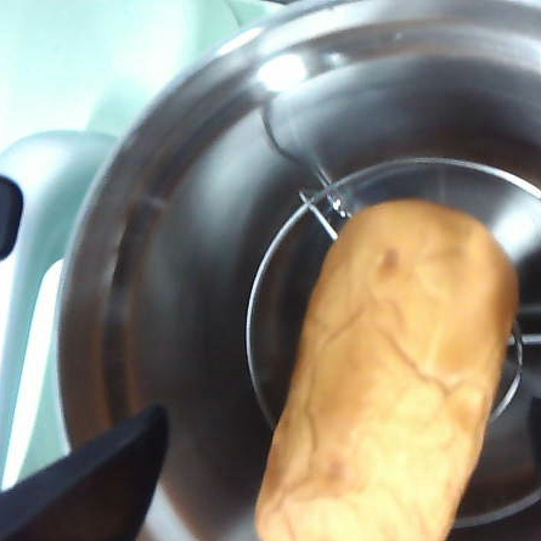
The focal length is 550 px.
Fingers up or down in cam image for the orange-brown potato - up
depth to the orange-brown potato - 0.110 m
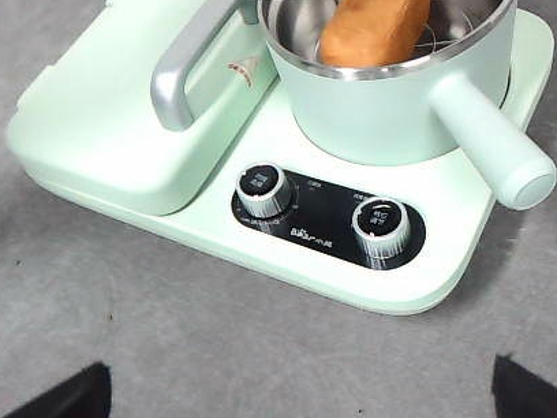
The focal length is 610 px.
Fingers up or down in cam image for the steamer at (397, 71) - up
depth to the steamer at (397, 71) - 0.336 m
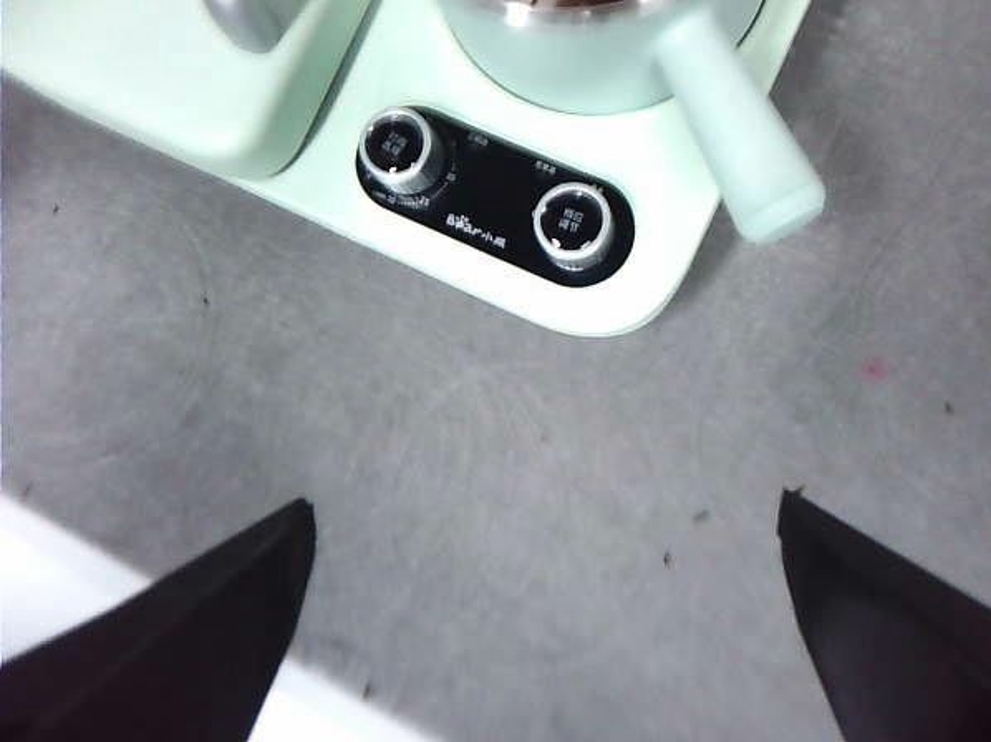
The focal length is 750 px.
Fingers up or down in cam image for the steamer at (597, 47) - up
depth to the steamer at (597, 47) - 0.270 m
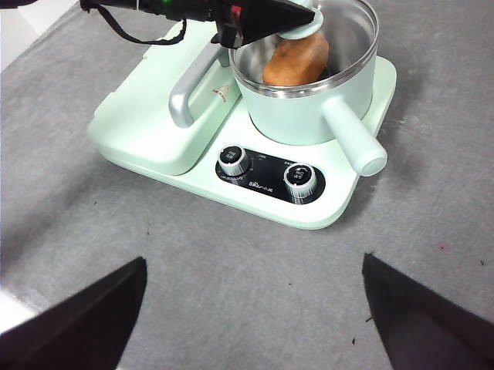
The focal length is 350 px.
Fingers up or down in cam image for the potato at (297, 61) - up
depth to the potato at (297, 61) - 0.372 m
